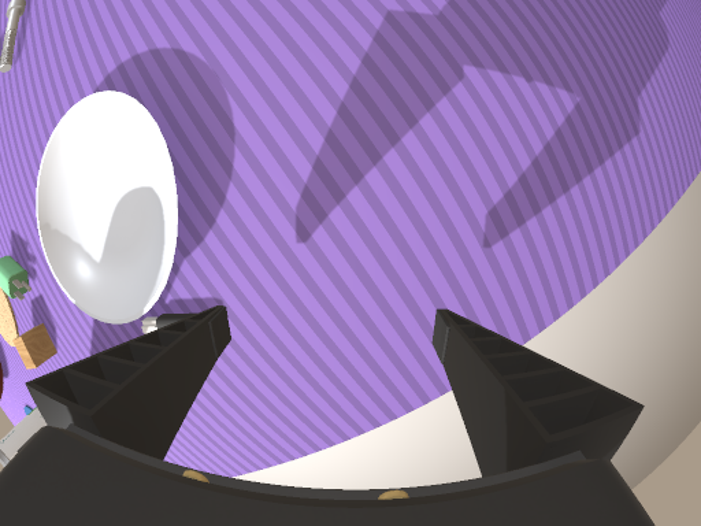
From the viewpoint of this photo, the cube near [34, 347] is 16.2 centimeters away.
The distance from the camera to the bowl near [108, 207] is 14.8 centimeters.
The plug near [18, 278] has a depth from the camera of 15.4 centimeters.
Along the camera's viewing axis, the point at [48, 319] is 17.9 centimeters out.
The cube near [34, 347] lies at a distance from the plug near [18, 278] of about 6.8 centimeters.
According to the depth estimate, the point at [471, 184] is 14.6 centimeters from the camera.
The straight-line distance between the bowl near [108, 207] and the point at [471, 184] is 22.3 centimeters.
